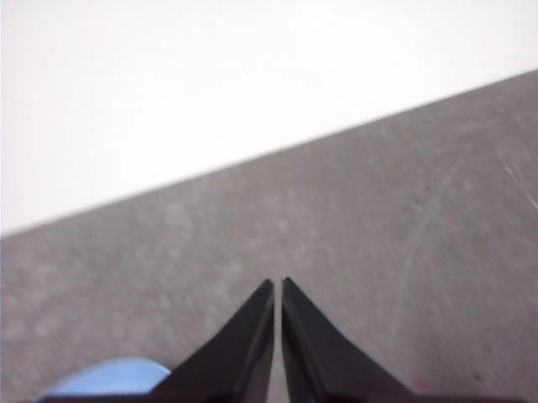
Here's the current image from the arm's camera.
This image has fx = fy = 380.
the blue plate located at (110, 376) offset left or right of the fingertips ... Left by 15 cm
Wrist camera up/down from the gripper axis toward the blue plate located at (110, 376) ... Down
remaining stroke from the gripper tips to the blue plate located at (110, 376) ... 15 cm
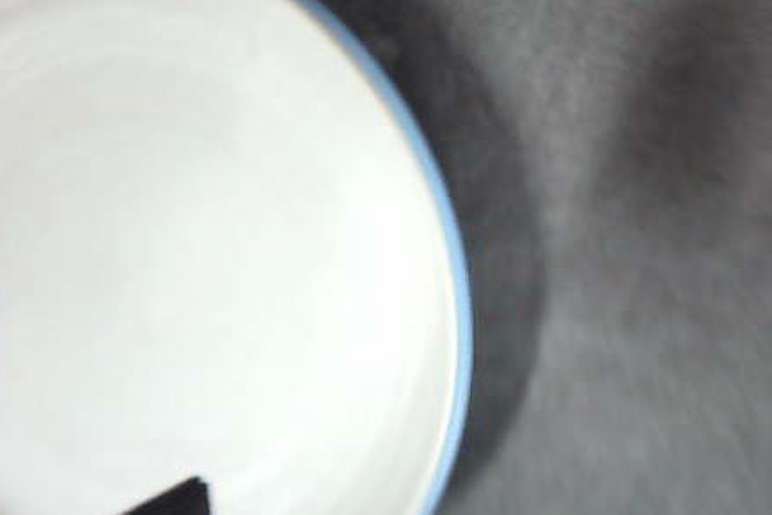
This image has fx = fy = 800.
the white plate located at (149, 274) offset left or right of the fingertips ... Left by 10 cm
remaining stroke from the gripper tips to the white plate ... 11 cm
